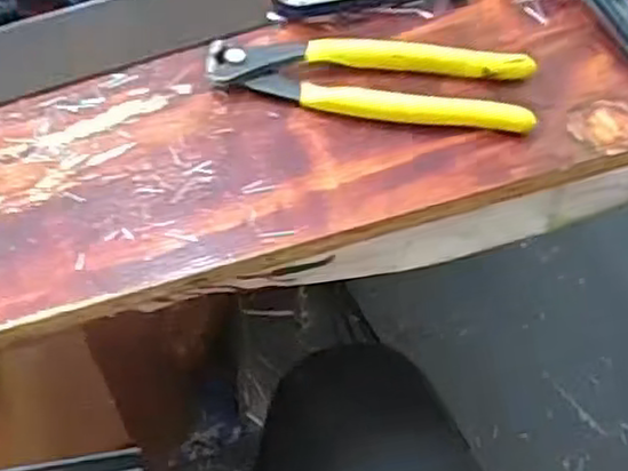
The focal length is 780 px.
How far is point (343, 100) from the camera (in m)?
0.401
